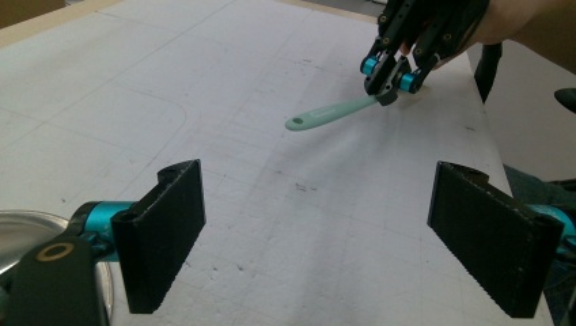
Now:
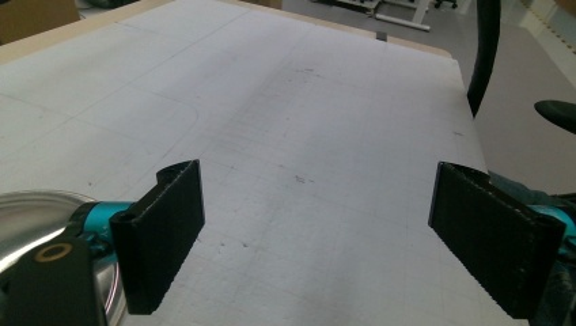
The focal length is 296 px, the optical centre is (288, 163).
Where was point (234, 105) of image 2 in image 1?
[226, 103]
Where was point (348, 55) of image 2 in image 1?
[348, 42]
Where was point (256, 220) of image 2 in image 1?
[252, 238]
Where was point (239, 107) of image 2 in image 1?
[232, 105]
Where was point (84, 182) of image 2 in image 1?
[57, 199]
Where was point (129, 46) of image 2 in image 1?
[110, 39]
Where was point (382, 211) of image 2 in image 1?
[392, 221]
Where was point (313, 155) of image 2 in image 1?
[314, 158]
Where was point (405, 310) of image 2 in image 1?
out of view
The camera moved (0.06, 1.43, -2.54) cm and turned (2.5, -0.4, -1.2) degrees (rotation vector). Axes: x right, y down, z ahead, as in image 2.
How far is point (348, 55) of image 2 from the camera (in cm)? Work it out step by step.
Same point in image 1: (348, 42)
Lens distortion: small
Corrected for the turn = (348, 42) rotated by (-2.5, 0.4, 1.2) degrees = (351, 58)
Shift in x = 351 - 348 = 3 px, too small to triangulate
Depth by eye ≈ 45.0 cm
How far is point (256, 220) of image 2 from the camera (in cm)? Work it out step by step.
Same point in image 1: (252, 238)
Lens distortion: small
Corrected for the turn = (252, 238) rotated by (-2.5, 0.4, 1.2) degrees = (252, 251)
Shift in y = 251 - 220 = 31 px
Pixels from centre = 251 - 163 = 88 px
Depth = (focal length · move down - pixels from centre · move ahead) / shift = (296 · 1.43 - 88 · (-2.54)) / 31 = (423.28 - (-223.52)) / 31 = 646.8 / 31 = 20.9 cm
